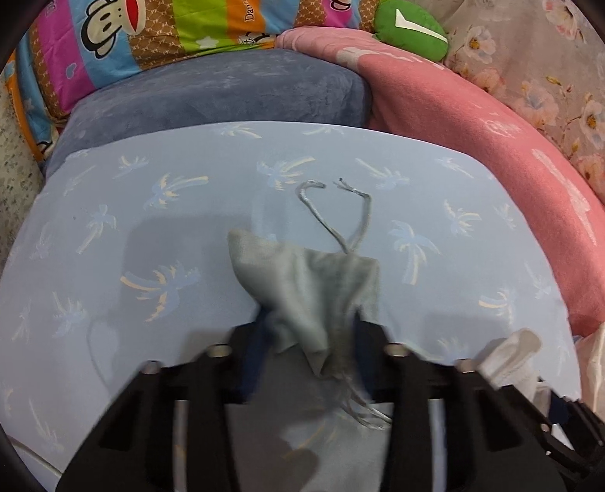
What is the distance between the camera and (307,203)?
16.7cm

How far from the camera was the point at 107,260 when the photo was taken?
0.13m

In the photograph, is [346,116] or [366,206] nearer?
[366,206]

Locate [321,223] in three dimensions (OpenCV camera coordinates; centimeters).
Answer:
(1.3, -1.5, 15.8)

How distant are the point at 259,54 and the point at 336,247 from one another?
0.69m

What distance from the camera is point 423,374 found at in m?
0.06

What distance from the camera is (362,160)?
0.21 metres

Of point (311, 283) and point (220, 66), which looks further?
point (220, 66)

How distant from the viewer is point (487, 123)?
27.5cm

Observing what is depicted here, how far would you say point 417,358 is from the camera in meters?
0.07

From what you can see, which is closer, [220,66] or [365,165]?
[365,165]

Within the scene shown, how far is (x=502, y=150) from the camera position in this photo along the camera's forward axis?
259 mm

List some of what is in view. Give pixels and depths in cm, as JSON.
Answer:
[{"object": "small grey drawstring pouch", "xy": [316, 291], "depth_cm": 12.3}, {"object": "pale blue palm-print cushion", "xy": [149, 233], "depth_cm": 14.2}]

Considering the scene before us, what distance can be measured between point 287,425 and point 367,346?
57 mm

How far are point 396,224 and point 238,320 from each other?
0.13m

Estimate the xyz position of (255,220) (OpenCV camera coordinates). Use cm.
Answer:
(-3.1, -1.7, 15.5)

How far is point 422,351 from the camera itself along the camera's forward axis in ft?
0.38

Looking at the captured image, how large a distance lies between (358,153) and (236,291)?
0.557 feet
